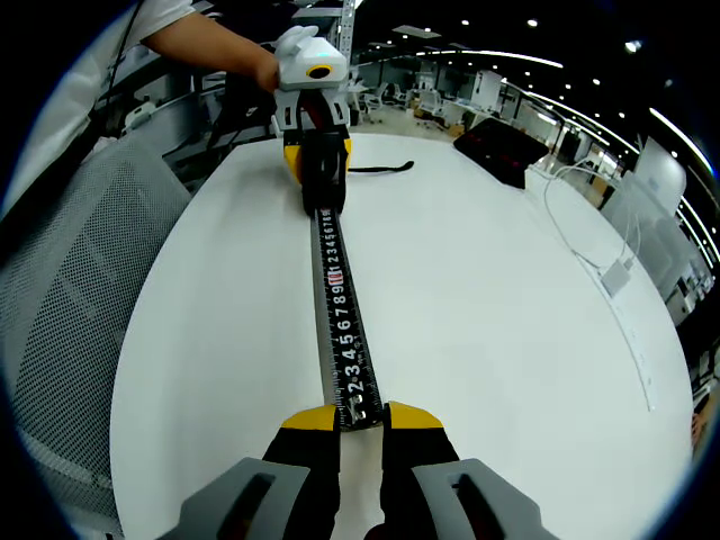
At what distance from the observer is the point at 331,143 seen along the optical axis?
0.655ft

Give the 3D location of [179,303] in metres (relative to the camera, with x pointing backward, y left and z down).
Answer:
(-0.160, 0.156, 0.013)

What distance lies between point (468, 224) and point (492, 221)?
0.050m

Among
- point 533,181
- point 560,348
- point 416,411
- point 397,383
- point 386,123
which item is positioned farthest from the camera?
point 386,123

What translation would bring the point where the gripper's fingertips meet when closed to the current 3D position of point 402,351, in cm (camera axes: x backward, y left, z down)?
(-3.1, -2.3, -1.8)

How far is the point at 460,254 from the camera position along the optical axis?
226mm

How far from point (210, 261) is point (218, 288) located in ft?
0.130

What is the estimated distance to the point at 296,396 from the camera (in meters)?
0.130

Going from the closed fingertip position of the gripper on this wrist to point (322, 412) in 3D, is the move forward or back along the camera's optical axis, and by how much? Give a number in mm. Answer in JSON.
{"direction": "back", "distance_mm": 35}

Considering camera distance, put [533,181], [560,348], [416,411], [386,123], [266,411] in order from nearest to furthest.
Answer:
1. [416,411]
2. [266,411]
3. [560,348]
4. [533,181]
5. [386,123]

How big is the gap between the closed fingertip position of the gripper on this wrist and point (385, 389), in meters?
0.016

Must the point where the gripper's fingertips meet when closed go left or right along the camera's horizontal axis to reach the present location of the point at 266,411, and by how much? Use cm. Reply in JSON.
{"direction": "left", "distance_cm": 6.2}

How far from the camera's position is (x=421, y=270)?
207 millimetres

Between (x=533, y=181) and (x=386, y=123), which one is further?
(x=386, y=123)

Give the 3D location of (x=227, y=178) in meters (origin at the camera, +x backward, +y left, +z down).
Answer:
(-0.311, 0.217, -0.176)

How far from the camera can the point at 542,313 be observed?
0.617ft

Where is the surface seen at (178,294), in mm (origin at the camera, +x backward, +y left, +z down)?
(-165, 163, 6)

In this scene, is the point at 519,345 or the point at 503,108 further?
the point at 503,108

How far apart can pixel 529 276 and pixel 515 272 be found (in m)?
0.021

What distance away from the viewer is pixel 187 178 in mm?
1077

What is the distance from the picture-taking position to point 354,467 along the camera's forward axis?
0.104 meters

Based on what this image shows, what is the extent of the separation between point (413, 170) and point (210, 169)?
1314mm

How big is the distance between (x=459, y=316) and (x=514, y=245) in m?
0.154

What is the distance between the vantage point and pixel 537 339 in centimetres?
16.9

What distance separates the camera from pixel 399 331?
0.166 meters

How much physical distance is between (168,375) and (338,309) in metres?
0.138

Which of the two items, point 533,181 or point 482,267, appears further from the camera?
point 533,181
